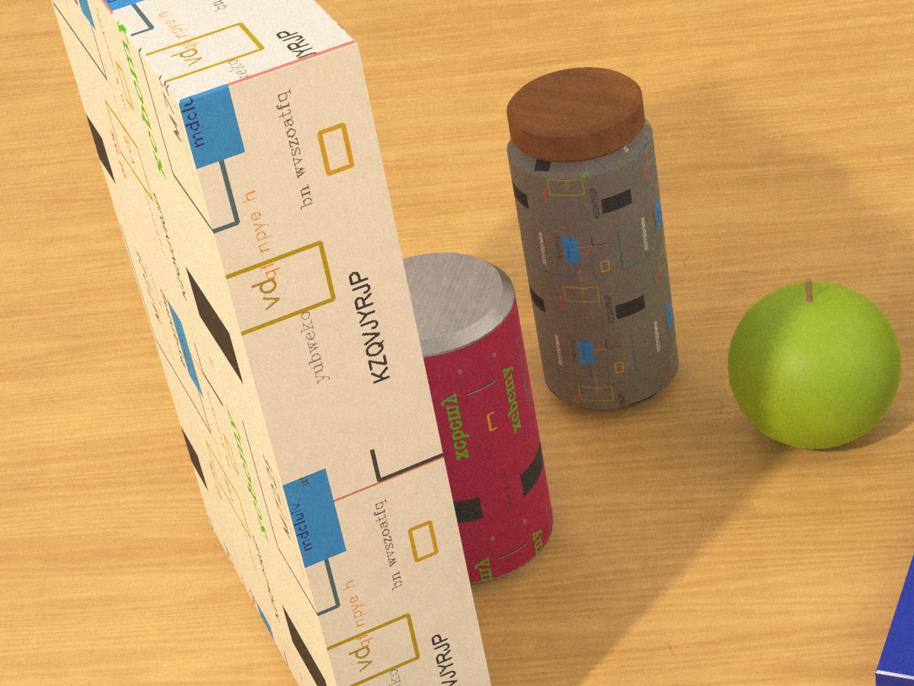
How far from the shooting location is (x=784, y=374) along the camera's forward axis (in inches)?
30.82

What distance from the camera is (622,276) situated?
81.7 centimetres

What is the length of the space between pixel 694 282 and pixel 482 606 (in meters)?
0.231

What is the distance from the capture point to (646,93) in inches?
42.93

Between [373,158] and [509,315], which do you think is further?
[509,315]

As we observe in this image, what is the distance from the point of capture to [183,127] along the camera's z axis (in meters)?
0.532

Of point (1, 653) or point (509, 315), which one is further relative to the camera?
point (1, 653)

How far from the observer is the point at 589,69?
0.818 meters

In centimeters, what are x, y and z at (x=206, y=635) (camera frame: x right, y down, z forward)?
(-10.1, 11.7, 78.7)

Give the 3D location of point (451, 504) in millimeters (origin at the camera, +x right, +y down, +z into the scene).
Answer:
(-2, 53, 635)

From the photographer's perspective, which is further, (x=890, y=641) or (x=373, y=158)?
(x=890, y=641)

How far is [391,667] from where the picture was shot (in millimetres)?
659

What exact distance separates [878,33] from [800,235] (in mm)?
207

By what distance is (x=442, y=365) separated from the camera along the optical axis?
28.27 inches

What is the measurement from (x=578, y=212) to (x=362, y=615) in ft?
0.739

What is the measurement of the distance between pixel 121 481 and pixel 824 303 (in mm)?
321

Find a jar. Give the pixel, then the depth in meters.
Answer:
[592, 237], 0.804 meters

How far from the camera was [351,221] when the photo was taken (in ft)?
1.858
